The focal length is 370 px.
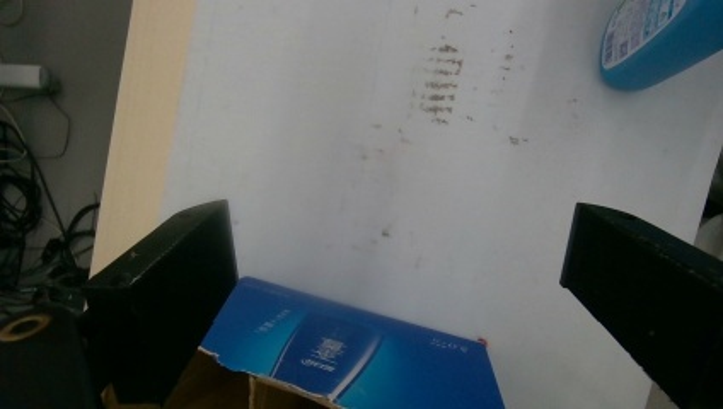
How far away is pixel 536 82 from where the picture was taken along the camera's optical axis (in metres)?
0.33

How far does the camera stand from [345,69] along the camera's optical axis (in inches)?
14.11

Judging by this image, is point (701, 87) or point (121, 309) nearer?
point (121, 309)

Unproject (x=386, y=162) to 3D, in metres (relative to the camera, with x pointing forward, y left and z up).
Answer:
(0.354, -0.023, 0.040)

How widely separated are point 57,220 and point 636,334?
160.1cm

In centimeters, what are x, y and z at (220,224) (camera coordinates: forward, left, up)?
(9.3, 3.5, -0.5)

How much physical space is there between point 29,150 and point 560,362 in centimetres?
163.8

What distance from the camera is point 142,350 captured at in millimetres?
65

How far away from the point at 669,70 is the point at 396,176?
8.53 inches

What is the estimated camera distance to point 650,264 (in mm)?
70

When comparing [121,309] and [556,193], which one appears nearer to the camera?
[121,309]

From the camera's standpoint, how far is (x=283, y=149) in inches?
14.67

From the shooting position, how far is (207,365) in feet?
1.14

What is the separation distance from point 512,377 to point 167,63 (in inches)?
18.95

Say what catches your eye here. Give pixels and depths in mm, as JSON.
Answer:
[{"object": "bottle", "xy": [655, 40], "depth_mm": 235}]

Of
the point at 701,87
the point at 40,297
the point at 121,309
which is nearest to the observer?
the point at 121,309

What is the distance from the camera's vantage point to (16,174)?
4.134 ft

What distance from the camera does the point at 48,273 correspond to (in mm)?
1255
